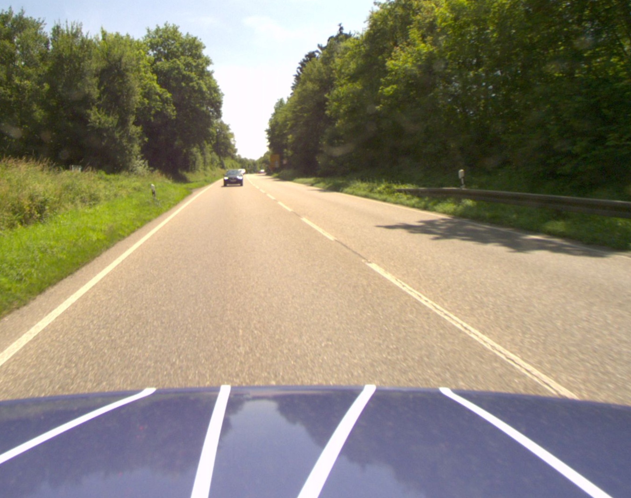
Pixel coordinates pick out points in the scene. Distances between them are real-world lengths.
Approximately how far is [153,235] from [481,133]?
15612 millimetres

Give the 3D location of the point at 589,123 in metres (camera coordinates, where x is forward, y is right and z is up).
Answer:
(13.77, 7.61, 3.74)

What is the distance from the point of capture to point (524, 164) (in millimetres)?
18637

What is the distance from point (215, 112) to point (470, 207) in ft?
119

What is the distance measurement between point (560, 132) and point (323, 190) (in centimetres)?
1501

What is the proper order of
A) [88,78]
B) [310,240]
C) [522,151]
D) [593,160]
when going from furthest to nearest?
[88,78], [522,151], [593,160], [310,240]

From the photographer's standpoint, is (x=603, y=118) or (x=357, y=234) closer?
(x=357, y=234)

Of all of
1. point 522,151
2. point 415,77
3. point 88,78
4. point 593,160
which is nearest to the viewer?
point 593,160

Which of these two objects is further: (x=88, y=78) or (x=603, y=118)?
(x=88, y=78)

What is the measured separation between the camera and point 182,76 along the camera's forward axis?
134 feet

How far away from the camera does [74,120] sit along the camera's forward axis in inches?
1077

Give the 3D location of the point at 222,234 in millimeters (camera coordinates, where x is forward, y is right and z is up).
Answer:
(10481, -2375, 352)

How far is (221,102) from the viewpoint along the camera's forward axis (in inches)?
1765

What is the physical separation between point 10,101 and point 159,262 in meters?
23.5

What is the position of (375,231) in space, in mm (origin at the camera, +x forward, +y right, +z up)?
(10992, 1307, 464)

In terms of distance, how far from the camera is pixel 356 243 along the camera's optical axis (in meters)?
9.39

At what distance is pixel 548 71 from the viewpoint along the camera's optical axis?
14813mm

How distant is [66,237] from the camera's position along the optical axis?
28.2 ft

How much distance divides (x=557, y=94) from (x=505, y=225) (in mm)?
6552

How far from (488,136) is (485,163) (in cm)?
141

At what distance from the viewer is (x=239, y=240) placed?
375 inches

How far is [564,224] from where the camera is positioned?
10.6 meters
